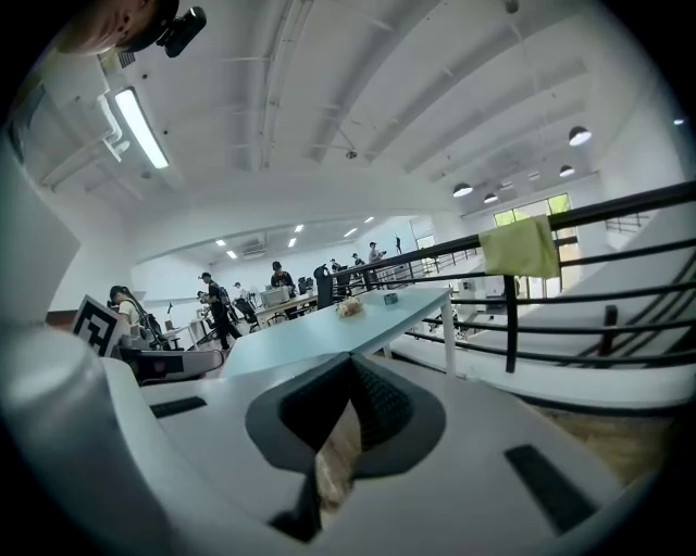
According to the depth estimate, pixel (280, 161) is 2.83 meters from the camera.
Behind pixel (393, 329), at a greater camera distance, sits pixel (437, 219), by 4.34 meters.
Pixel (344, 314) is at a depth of 0.90 meters.
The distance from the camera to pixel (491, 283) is 6.08 meters.
